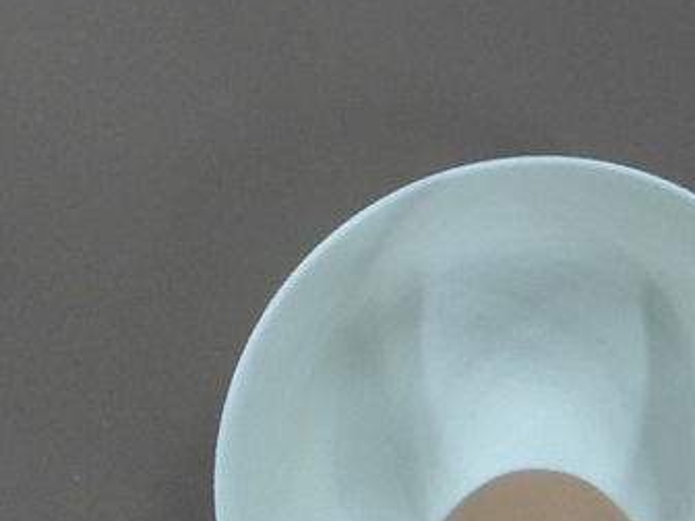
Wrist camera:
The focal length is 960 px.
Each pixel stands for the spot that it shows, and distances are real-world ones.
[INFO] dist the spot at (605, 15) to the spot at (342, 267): 3.6 in
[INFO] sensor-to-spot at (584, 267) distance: 8.5 in
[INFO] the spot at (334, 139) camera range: 8.9 in
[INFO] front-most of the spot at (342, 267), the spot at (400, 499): the spot at (342, 267)
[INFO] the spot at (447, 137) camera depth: 8.9 in
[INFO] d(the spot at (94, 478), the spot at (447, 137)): 4.4 in
